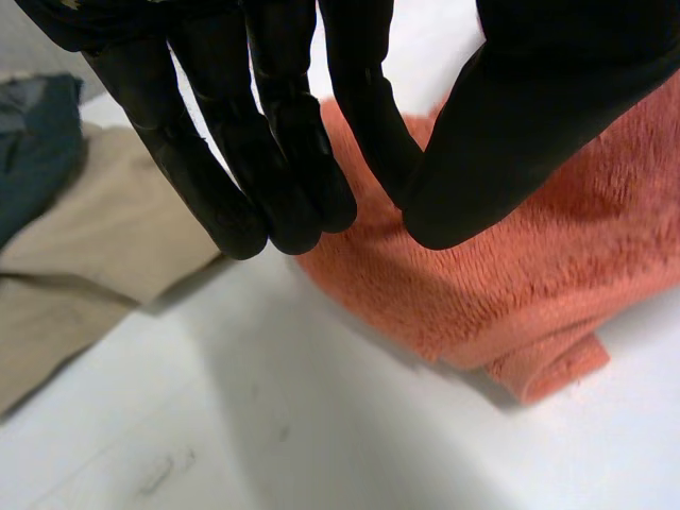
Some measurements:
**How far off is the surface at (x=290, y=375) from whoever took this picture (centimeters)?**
About 18.3 centimeters.

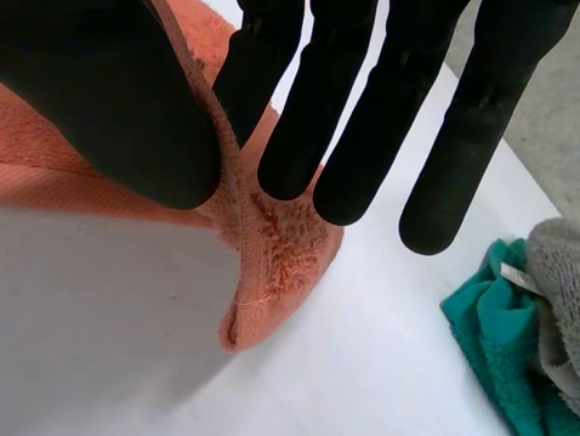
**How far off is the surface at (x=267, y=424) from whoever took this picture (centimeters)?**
About 18.1 centimeters.

